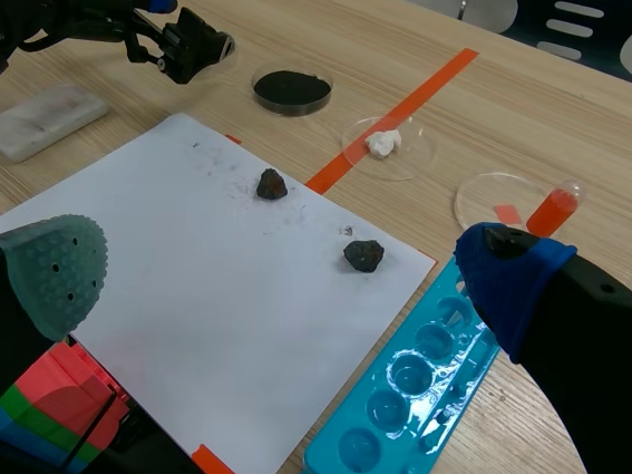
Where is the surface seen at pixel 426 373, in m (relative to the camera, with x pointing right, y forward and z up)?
(0.061, 0.241, -0.075)

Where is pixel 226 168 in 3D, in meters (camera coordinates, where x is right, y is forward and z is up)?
(-0.082, 0.402, 0.063)

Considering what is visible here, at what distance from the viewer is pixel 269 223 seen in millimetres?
364

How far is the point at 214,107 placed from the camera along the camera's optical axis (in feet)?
1.503

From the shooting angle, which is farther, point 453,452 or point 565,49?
point 565,49

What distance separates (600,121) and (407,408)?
414mm

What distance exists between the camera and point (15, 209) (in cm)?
36.5

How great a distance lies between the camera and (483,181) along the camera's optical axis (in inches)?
15.80

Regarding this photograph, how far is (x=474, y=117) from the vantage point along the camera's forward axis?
460 mm

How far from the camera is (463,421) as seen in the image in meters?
0.270

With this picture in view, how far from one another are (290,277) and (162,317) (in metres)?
0.096

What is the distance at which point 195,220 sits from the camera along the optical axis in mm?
364

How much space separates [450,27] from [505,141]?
23.5 cm

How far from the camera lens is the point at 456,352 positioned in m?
0.249

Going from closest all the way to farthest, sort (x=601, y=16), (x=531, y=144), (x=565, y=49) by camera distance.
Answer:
(x=531, y=144) < (x=601, y=16) < (x=565, y=49)

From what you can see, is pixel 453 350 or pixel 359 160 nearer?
pixel 453 350

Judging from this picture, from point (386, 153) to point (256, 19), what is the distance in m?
0.308

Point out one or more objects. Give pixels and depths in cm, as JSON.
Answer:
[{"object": "white paper sheet", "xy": [183, 252], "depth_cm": 34.4}]
